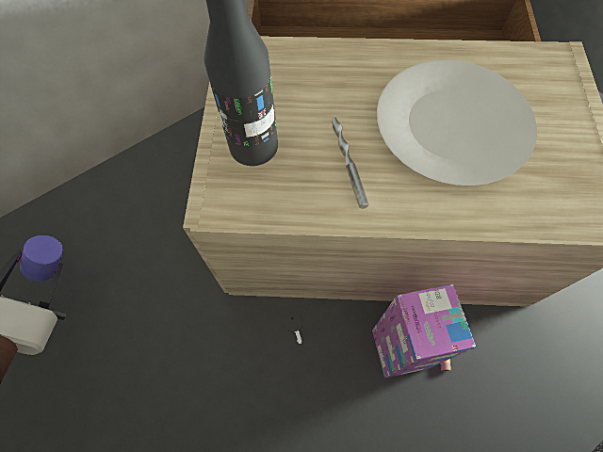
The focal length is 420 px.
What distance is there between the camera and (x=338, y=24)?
757 millimetres

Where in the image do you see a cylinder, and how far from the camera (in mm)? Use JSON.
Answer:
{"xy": [40, 257], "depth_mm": 614}

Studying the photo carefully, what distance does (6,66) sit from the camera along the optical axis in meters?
0.71

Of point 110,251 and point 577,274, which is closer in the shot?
point 577,274

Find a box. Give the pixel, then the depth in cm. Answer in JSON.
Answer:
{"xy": [421, 330], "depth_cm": 46.2}

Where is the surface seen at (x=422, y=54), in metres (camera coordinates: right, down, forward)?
(0.166, -0.236, 0.573)

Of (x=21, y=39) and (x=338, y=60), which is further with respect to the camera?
(x=21, y=39)

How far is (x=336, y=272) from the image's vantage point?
22.42 inches

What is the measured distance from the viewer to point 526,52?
572 millimetres

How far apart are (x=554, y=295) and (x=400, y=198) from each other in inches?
15.60

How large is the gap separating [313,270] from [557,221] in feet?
0.97

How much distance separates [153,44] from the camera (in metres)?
0.85

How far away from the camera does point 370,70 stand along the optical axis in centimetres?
56.2

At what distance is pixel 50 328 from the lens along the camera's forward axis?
1.907 ft

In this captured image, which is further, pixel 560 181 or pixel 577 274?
pixel 577 274

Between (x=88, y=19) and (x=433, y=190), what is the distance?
67.1cm

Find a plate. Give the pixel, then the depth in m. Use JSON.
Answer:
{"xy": [457, 122], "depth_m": 0.518}

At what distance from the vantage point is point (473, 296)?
64.1 centimetres

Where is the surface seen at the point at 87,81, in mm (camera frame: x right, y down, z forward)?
(-423, -285, 824)

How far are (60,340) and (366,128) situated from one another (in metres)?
0.58
